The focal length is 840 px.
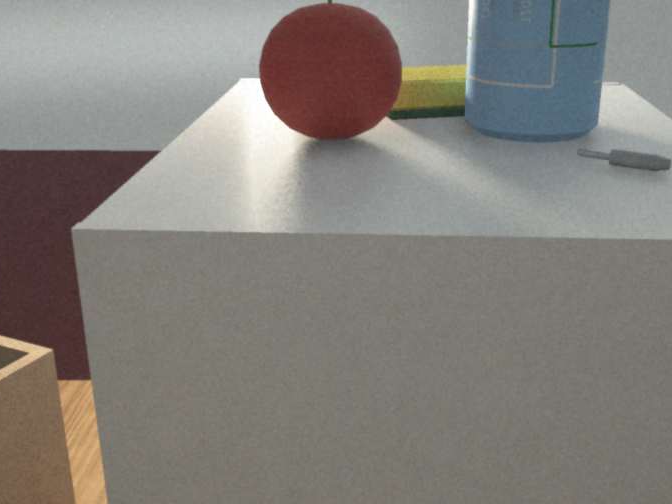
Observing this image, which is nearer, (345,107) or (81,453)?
(345,107)

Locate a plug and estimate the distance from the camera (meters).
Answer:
(630, 159), 0.431 meters

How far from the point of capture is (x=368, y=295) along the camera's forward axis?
35.3 cm

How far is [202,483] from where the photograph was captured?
39.4 centimetres

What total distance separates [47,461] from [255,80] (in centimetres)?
37.5

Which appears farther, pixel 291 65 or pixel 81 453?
pixel 81 453

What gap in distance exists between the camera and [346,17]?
46.2cm

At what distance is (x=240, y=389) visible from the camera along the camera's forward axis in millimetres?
375

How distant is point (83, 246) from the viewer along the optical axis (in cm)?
35.6

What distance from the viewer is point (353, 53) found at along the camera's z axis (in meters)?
0.455

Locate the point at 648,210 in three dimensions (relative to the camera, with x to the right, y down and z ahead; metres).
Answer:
(0.139, -0.018, 0.370)

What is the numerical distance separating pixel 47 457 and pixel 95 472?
11.4cm

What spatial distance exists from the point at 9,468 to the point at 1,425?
41 millimetres

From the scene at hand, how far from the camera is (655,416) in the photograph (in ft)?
1.189

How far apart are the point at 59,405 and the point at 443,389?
48.3cm

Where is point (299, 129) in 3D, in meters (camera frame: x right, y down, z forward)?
(-0.021, -0.070, 0.484)

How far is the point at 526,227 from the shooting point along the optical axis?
350 millimetres
